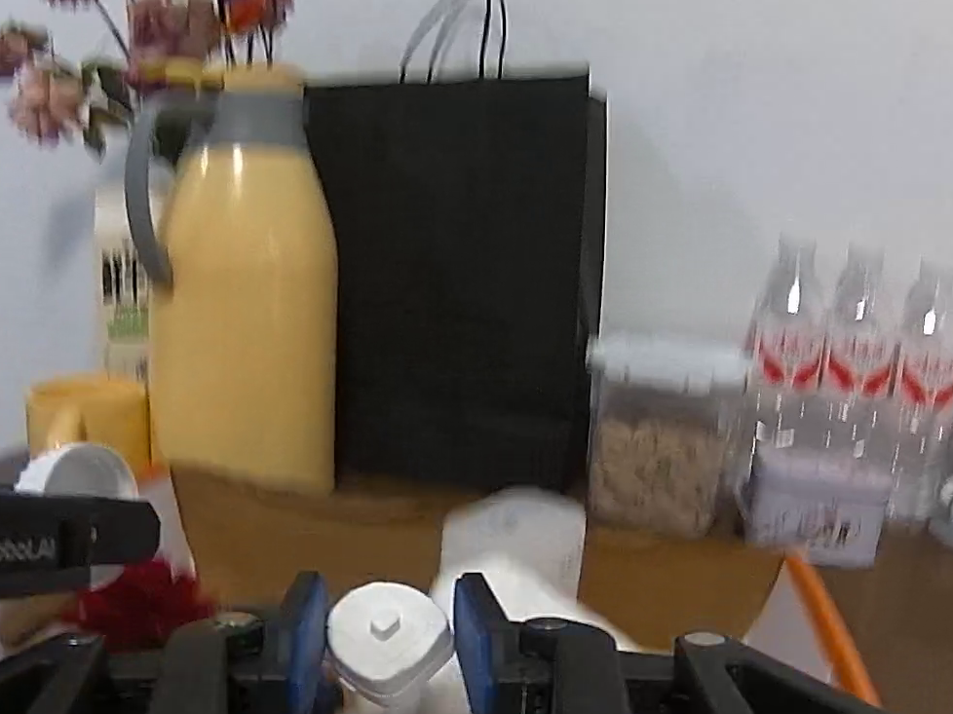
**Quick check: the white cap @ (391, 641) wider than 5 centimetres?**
No

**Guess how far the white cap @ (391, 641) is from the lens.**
~13.3 centimetres

